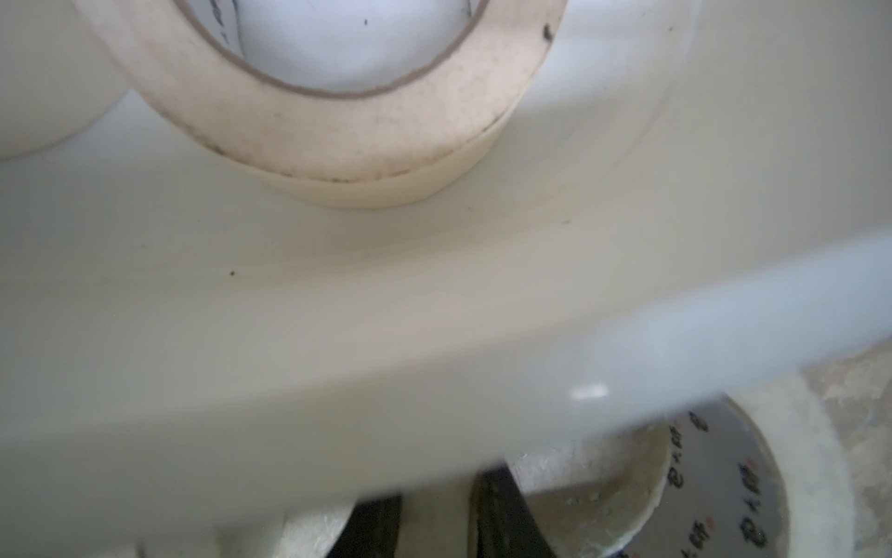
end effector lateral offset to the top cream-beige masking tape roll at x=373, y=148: 16 mm left.
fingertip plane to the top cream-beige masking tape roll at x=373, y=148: 13 mm.
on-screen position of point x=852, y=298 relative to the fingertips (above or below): Above.
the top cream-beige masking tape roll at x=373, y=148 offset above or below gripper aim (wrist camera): 80 mm up.
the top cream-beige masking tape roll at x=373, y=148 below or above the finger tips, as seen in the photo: Above.
